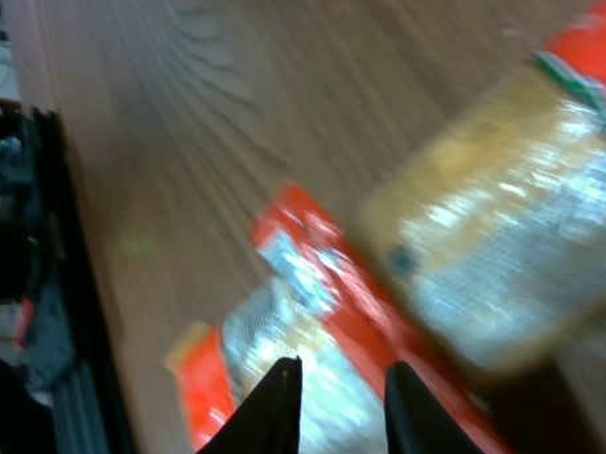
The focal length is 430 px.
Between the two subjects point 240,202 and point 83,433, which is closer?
point 240,202

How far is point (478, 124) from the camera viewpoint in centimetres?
13.8

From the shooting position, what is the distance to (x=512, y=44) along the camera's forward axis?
16.1cm

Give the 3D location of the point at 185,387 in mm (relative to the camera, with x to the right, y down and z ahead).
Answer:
(-60, 83, 228)

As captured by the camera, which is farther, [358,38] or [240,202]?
[240,202]

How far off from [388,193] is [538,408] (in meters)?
0.094

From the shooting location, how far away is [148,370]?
30.0 centimetres

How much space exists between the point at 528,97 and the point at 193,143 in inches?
8.58

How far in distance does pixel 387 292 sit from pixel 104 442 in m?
0.248

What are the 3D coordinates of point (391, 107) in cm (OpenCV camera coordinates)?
(4.1, -5.5, 19.4)

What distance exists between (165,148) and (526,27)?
9.47 inches

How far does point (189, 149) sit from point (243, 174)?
0.059 m

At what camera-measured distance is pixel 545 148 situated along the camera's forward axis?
118 millimetres

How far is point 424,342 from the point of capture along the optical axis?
13.7 centimetres

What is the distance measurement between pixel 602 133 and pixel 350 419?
0.416 feet

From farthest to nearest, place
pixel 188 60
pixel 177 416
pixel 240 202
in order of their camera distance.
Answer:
pixel 188 60
pixel 177 416
pixel 240 202

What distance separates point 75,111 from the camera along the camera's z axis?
16.28 inches

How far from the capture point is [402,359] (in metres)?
0.134

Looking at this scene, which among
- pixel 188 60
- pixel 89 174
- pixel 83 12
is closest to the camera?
pixel 188 60

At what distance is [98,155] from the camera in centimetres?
37.7

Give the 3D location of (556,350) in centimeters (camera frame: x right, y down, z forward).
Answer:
(8.9, 4.3, 14.2)

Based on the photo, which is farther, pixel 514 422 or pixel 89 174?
pixel 89 174

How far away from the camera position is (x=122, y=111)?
358mm
